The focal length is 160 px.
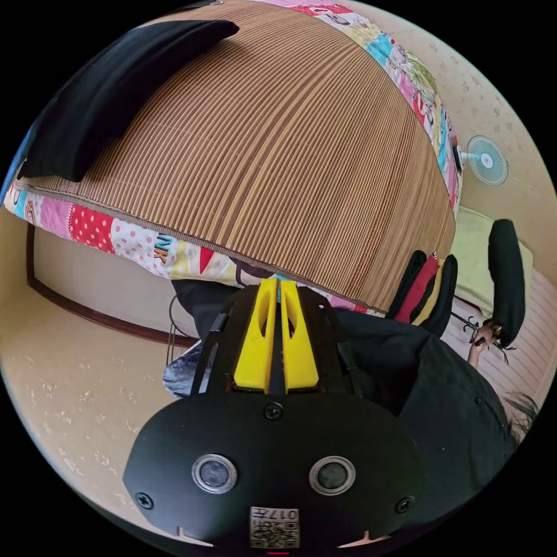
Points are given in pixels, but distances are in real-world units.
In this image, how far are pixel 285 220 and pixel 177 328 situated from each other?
1082 mm

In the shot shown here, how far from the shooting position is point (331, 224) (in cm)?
35.6

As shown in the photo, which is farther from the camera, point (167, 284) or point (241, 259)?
point (167, 284)

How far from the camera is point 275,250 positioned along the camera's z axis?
316 mm

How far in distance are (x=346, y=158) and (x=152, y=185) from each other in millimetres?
404

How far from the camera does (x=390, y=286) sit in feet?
1.97

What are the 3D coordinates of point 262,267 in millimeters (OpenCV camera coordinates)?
(-37, -35, 317)

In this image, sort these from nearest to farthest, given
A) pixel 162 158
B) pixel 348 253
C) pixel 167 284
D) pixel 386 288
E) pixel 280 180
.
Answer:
pixel 162 158 → pixel 280 180 → pixel 348 253 → pixel 386 288 → pixel 167 284

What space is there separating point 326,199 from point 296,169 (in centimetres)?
9.6

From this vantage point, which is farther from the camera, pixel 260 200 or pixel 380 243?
pixel 380 243

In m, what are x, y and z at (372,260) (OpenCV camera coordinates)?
(0.281, -0.075, 0.459)

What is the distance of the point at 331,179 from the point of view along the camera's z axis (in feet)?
1.01

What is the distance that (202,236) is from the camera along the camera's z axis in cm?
24.9

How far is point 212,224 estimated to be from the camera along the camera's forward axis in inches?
9.85

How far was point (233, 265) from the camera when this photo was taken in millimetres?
290

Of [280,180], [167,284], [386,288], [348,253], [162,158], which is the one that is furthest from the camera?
[167,284]

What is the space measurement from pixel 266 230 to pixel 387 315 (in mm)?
721

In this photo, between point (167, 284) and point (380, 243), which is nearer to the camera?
point (380, 243)

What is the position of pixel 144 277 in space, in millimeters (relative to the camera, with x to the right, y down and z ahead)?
(-824, -44, 777)

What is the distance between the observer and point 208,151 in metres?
0.20

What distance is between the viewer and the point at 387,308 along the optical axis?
67.4 centimetres

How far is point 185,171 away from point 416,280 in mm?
889

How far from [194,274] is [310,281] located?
0.25 m
